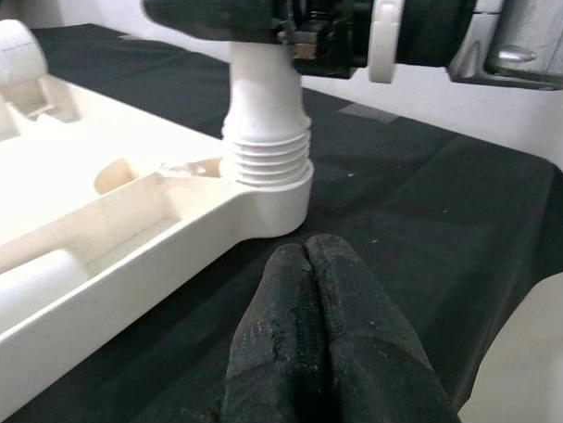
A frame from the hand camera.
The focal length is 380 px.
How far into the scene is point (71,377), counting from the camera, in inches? 6.5 inches
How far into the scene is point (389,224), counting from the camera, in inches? 10.4 inches
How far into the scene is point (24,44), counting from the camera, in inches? 14.1 inches
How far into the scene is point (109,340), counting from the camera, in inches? 7.0 inches
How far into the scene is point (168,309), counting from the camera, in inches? 7.6 inches
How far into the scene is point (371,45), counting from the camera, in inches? 6.2 inches
